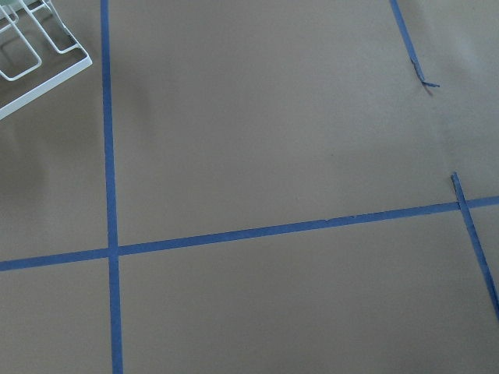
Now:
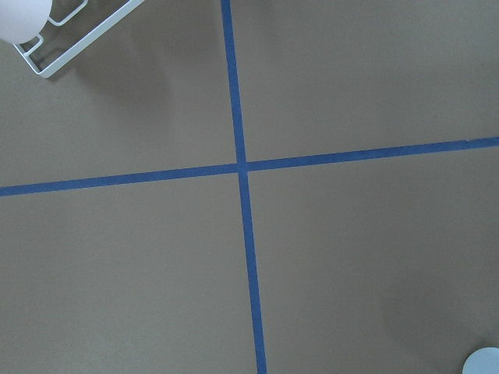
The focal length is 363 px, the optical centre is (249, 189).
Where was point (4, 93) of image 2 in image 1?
out of view
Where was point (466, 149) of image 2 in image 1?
[326, 227]
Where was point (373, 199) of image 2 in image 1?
[243, 278]
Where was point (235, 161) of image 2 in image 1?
[106, 246]
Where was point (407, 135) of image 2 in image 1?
[272, 216]
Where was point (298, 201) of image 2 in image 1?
[169, 284]
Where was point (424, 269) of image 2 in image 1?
[298, 350]
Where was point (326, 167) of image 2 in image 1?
[197, 248]
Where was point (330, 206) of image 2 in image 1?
[202, 288]
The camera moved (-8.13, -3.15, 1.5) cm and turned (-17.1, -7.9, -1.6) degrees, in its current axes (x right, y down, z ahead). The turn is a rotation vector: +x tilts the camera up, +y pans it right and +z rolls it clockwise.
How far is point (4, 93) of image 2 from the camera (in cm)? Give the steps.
Same point in image 1: out of view, so can't triangulate
Depth ≈ 39.9 cm
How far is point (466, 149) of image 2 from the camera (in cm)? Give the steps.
Same point in image 1: (326, 227)
Lens distortion: small
Corrected for the turn = (326, 227) rotated by (17.1, 7.9, 1.6) degrees = (382, 120)
Disparity in x = 382 − 466 = -84 px
Pixels from centre = 382 − 249 = 133 px
Depth = (focal length × move right − pixels from centre × move ahead) ÷ disparity = (363 × (-8.13) − 133 × 1.5) ÷ (-84) = (-2951.19 − 199.5) ÷ (-84) = -3150.69 ÷ (-84) = 37.5 cm
